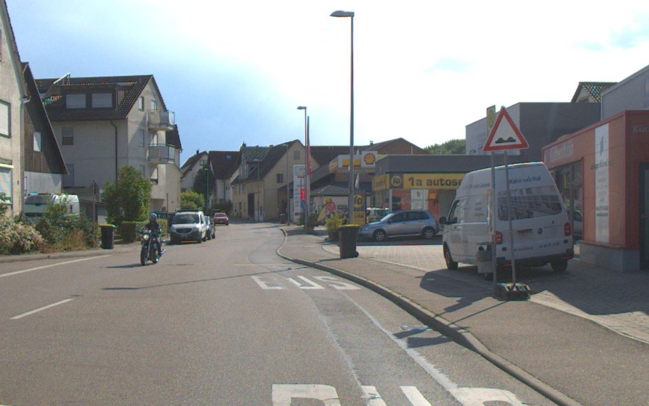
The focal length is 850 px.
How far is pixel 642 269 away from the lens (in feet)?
56.6

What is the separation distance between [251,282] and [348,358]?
35.7 ft

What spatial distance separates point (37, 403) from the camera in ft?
22.6

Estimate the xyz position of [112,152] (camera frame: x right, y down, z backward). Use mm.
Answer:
(-16795, -3790, -66410)

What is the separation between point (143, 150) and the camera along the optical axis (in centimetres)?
6926

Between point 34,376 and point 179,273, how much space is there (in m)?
14.7

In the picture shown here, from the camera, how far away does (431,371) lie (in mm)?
8719

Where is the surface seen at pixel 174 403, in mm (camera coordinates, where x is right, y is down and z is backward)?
(-1209, 1538, -6754)

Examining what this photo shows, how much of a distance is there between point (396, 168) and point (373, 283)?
27491 mm

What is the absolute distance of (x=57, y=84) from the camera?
67504 mm

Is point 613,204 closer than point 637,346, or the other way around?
point 637,346

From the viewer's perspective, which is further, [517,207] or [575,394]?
[517,207]

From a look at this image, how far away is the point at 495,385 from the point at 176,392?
3061 mm

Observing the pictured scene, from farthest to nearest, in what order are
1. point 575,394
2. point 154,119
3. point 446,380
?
point 154,119, point 446,380, point 575,394

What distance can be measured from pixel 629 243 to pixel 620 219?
2.75ft

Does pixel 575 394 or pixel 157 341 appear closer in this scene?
pixel 575 394

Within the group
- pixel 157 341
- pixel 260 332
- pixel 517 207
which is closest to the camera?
pixel 157 341

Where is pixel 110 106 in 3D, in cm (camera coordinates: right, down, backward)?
(-1703, -728, -6677)

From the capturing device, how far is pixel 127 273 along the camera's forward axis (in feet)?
75.0

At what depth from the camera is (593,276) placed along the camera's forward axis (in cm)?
1711

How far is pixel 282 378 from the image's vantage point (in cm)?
814

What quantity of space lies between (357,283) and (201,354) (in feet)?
34.8

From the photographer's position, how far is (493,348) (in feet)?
33.0
